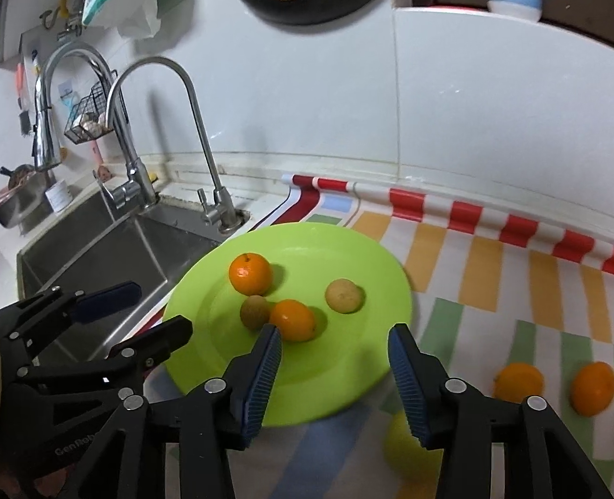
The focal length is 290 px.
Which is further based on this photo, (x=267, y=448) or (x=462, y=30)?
(x=462, y=30)

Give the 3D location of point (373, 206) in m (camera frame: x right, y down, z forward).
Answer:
(0.083, -0.055, 0.355)

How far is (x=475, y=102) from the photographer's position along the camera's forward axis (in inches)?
8.90

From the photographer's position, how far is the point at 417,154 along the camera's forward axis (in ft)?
0.987

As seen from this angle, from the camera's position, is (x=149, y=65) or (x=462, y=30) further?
(x=149, y=65)

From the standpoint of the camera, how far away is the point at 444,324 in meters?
0.211

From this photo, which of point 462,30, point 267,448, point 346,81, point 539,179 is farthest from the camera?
point 346,81

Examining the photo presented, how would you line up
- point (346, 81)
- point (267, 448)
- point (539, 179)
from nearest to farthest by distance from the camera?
point (267, 448), point (539, 179), point (346, 81)

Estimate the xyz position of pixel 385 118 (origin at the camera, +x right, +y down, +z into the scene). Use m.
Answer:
(0.087, -0.150, 0.295)

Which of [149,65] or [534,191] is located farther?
[149,65]

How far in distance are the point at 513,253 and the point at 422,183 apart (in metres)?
0.135

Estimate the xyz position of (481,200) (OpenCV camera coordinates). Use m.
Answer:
(0.191, -0.055, 0.272)

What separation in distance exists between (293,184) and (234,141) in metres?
0.145

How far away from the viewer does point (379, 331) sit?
0.669 feet

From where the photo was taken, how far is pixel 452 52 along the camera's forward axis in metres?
0.207

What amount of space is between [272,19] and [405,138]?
224 mm

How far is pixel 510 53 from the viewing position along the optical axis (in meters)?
0.173

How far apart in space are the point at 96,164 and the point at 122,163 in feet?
0.821

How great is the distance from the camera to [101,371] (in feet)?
0.308

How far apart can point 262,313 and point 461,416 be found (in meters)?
0.185

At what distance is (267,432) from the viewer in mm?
167

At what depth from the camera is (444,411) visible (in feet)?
0.212

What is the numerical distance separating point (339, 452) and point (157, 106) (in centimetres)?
64.9
